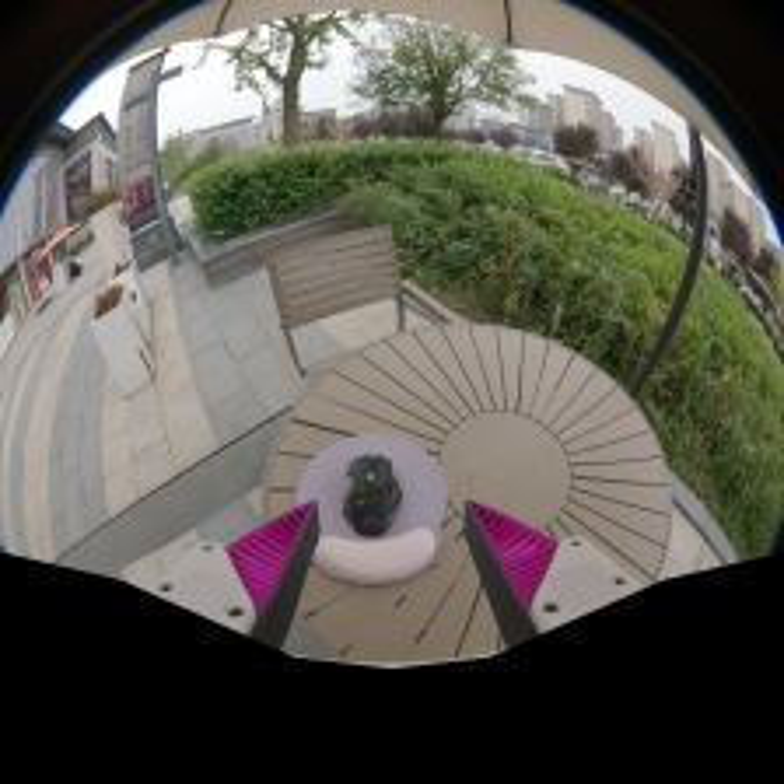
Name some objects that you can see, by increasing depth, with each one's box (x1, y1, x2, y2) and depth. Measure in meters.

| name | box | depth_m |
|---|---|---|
| brown slatted chair | [266, 228, 406, 374] | 1.072 |
| green hedge | [182, 144, 466, 242] | 2.358 |

